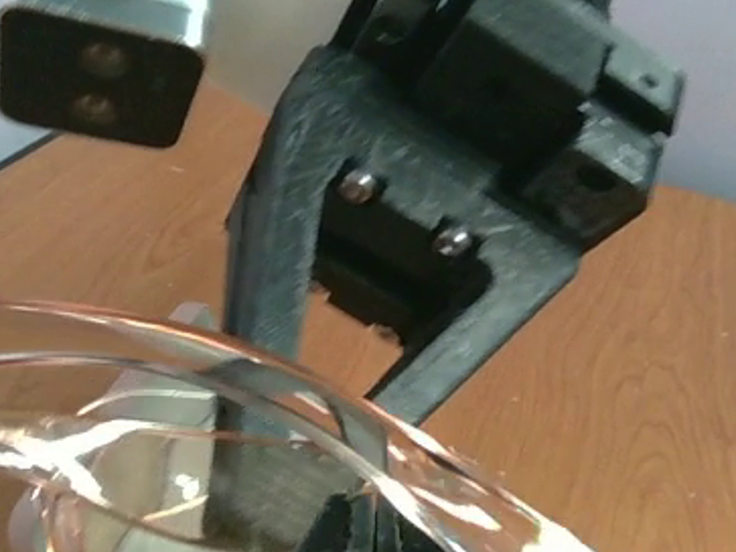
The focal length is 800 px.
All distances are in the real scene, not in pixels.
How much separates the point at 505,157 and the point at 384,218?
0.090 feet

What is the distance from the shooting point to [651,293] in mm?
630

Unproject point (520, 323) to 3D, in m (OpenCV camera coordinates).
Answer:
(0.029, 0.009, 0.152)

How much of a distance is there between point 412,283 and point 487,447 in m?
0.335

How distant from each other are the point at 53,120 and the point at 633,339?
0.487 m

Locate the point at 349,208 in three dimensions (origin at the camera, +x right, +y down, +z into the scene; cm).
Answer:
(-0.4, -1.3, 15.3)

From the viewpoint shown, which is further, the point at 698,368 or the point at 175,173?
the point at 175,173

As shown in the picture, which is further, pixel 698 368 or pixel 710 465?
pixel 698 368

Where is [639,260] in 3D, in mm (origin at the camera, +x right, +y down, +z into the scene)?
(229, -13, 668)

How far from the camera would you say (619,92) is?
144mm

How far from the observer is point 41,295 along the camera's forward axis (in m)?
0.557

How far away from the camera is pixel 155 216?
0.656 meters

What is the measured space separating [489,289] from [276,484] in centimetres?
5.6

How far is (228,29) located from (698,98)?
0.706 metres

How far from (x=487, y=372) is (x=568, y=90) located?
1.349ft

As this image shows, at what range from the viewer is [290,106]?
14.7cm

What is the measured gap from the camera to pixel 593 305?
0.610 meters

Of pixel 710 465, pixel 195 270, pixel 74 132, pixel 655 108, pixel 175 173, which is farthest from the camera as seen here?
pixel 175 173

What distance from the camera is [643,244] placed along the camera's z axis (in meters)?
0.691

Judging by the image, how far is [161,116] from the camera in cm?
17.9

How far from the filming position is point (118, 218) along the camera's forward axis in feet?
2.125

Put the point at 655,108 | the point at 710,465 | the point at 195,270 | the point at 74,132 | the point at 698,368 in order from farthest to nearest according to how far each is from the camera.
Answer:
the point at 195,270 > the point at 698,368 > the point at 710,465 > the point at 74,132 > the point at 655,108
